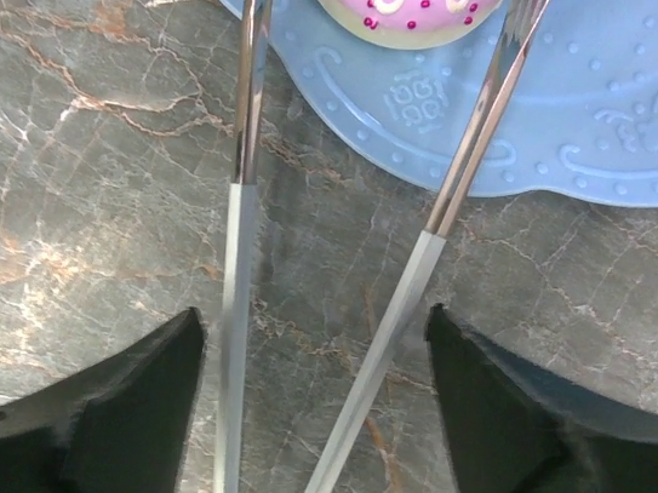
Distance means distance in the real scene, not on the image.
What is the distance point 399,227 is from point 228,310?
0.064 metres

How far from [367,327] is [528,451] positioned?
0.328 feet

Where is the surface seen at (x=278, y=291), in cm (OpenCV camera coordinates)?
(-1.7, 1.5, 17.5)

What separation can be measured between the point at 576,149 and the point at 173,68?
135mm

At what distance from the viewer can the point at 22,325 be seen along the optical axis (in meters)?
0.166

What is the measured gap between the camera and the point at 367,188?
0.178 meters

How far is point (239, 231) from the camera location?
0.170 meters

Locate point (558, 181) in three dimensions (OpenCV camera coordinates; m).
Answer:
(0.073, -0.021, 0.168)

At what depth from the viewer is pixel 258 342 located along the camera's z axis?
0.570 feet

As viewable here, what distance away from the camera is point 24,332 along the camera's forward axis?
16.6 cm

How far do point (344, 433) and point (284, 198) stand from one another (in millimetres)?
82

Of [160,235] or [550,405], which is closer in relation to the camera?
[550,405]

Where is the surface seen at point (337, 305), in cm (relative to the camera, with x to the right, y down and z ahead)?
(0.3, 2.0, 17.7)

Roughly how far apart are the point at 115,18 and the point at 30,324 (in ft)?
0.337

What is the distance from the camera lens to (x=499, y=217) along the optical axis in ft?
0.599

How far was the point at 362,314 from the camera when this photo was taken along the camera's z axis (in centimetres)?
17.7

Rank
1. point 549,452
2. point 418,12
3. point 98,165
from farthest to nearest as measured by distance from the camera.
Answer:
point 98,165 > point 418,12 > point 549,452

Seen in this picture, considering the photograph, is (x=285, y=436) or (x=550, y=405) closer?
(x=550, y=405)

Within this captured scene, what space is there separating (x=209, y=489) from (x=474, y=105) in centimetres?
15.5

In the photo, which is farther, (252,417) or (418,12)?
(252,417)

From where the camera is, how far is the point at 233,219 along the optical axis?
0.557 feet

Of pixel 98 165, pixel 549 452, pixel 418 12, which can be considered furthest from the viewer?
pixel 98 165

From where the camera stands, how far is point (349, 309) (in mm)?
177
